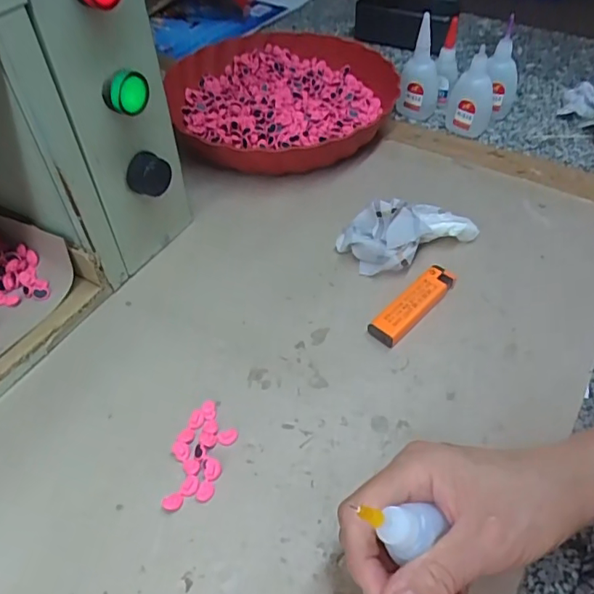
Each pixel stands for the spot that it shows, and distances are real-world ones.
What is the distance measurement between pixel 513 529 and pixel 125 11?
0.352 m

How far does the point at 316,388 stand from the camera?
36.6 centimetres

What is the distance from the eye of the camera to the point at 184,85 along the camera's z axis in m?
0.617

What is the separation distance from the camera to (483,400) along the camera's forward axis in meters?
0.357

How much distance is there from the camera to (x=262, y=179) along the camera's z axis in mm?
511

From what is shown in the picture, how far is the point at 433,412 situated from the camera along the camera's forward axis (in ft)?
1.155

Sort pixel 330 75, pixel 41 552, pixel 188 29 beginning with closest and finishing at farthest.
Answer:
pixel 41 552, pixel 330 75, pixel 188 29

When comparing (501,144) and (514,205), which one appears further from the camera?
(501,144)

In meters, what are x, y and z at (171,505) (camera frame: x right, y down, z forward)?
(-0.072, 0.119, 0.310)

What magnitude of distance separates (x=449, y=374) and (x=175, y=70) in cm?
45.8

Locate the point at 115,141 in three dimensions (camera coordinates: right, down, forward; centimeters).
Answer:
(-12.6, -10.9, 37.6)

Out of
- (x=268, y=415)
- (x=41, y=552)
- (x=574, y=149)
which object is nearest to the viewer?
(x=41, y=552)

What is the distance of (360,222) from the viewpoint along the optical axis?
1.449 ft

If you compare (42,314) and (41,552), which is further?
(42,314)

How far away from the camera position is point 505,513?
0.242 m

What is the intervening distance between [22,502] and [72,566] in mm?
56

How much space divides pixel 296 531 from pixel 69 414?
0.565ft

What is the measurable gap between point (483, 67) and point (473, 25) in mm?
305

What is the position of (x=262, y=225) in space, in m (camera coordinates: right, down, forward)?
(-0.031, -0.064, 0.479)

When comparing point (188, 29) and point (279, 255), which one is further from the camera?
point (188, 29)

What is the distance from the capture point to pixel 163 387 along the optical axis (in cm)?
36.9

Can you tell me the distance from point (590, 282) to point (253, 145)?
1.082ft

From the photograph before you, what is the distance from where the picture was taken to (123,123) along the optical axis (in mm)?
373
